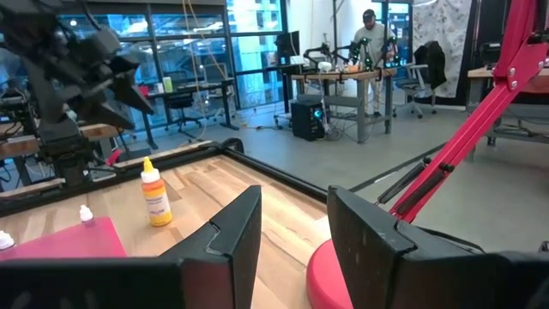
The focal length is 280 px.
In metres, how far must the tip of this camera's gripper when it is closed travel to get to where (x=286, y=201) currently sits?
0.42

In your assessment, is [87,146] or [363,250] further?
[87,146]

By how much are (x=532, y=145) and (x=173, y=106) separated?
433.5cm

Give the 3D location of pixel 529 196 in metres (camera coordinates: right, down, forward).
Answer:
(1.747, 0.281, 1.879)

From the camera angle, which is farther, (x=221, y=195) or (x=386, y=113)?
(x=386, y=113)

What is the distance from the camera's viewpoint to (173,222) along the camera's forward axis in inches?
18.93

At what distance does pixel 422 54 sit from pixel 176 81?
142.30 inches

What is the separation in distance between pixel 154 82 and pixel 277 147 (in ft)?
6.72

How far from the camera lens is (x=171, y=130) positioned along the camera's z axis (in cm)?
432.3

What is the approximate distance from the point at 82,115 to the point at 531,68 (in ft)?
1.84

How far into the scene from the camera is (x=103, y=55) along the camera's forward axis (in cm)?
39.9

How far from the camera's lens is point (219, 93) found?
14.587ft

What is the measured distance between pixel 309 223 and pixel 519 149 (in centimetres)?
325.7

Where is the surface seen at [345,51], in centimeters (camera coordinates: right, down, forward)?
(89.1, -128.3, 343.9)

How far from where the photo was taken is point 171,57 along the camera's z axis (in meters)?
4.20

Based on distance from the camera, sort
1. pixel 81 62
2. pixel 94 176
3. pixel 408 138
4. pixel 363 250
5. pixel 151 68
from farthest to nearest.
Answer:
1. pixel 151 68
2. pixel 408 138
3. pixel 94 176
4. pixel 81 62
5. pixel 363 250

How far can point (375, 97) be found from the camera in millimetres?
3782

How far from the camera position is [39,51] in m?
0.38

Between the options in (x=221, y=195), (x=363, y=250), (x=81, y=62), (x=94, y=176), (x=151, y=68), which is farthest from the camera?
(x=151, y=68)

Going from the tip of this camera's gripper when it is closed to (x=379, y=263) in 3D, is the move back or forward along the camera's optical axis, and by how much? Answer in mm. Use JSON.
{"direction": "back", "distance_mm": 38}

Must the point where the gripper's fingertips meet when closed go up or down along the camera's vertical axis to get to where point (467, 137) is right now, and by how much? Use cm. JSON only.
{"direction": "up", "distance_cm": 3.6}

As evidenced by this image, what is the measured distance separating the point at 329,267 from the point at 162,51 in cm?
453.2

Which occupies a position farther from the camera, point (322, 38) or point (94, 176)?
point (322, 38)

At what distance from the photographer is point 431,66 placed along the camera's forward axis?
3826 mm

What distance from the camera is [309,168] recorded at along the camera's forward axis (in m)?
2.71

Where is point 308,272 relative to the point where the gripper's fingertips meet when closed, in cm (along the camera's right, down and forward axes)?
(2.7, 10.7, 18.7)

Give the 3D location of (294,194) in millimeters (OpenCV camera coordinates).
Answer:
(42, 78, 549)
